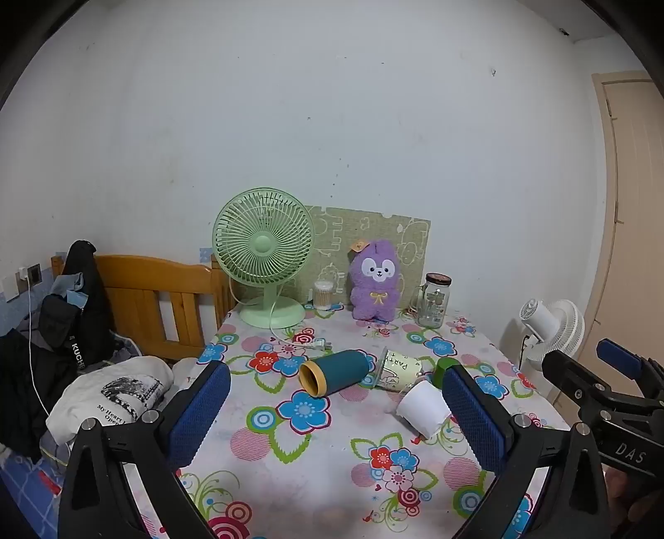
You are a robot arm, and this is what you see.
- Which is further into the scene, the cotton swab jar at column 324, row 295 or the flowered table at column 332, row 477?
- The cotton swab jar
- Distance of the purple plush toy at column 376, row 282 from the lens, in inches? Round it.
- About 26 in
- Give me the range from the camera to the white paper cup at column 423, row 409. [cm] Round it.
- About 31 cm
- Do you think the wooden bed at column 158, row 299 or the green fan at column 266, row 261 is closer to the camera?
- The green fan
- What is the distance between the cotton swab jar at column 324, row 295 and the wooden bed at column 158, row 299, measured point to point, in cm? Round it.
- About 56 cm
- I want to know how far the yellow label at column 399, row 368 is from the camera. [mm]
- About 394 mm
